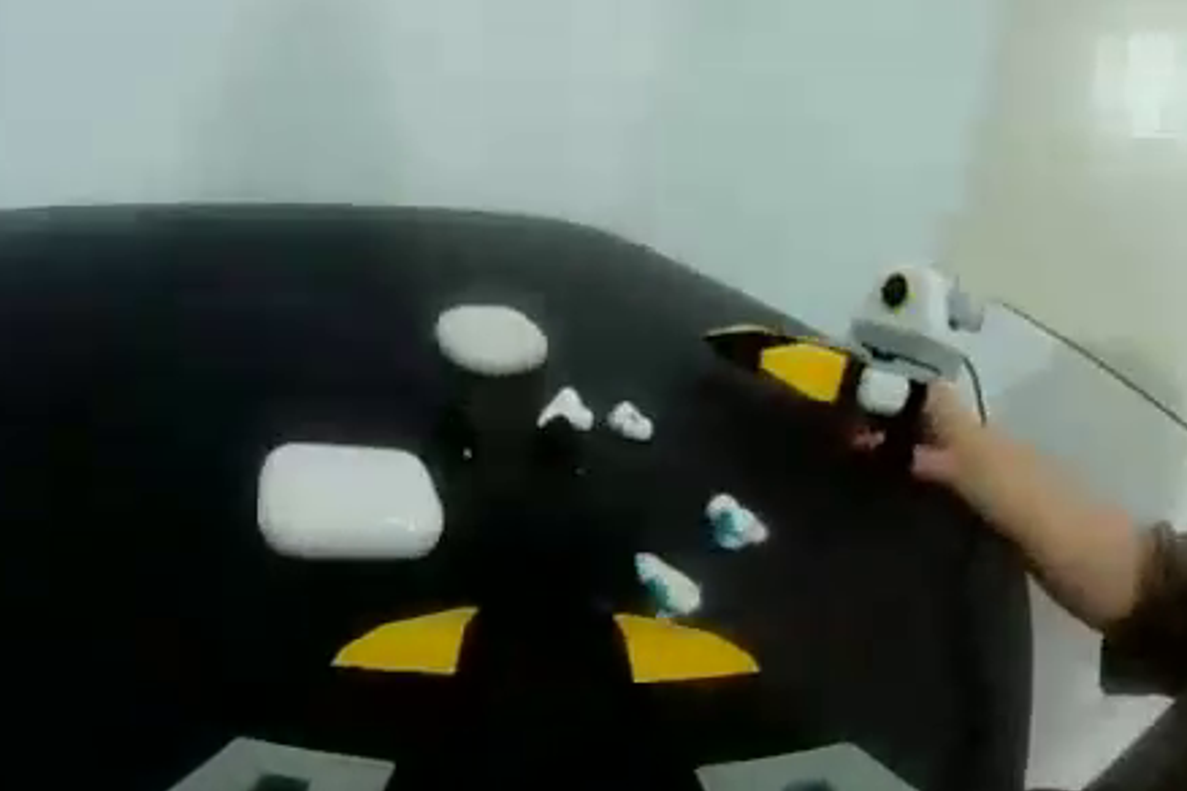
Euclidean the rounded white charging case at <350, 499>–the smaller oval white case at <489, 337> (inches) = 6
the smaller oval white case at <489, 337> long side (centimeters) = 6
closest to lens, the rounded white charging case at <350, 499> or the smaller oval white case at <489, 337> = rounded white charging case
